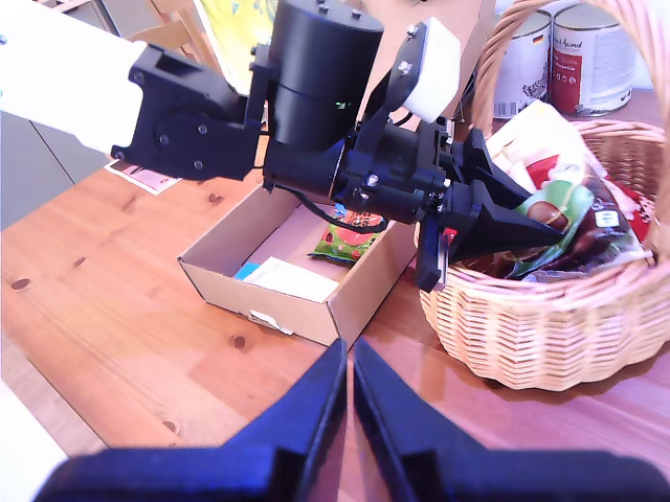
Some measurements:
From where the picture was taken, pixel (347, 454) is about 36.9 centimeters away.
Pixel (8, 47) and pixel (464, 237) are 26.9 centimeters apart.
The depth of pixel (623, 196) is 33.0 centimeters.
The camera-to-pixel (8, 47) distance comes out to 23.7 centimeters.
